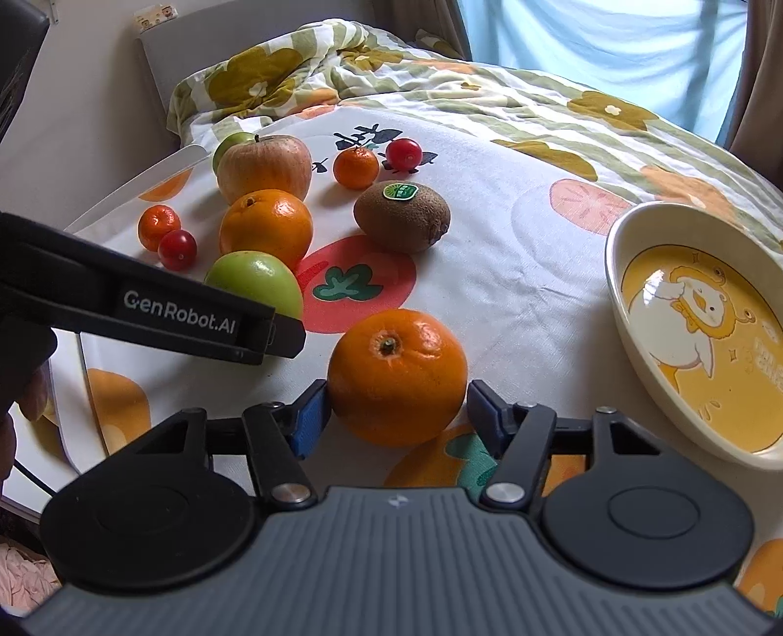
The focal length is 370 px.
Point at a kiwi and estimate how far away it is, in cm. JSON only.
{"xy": [406, 217], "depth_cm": 20.5}
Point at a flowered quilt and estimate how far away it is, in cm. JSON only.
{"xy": [596, 135], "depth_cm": 72.5}
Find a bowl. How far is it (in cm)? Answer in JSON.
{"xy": [697, 292], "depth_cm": 18.2}
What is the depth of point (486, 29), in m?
1.262
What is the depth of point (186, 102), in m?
0.841
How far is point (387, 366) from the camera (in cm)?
11.7
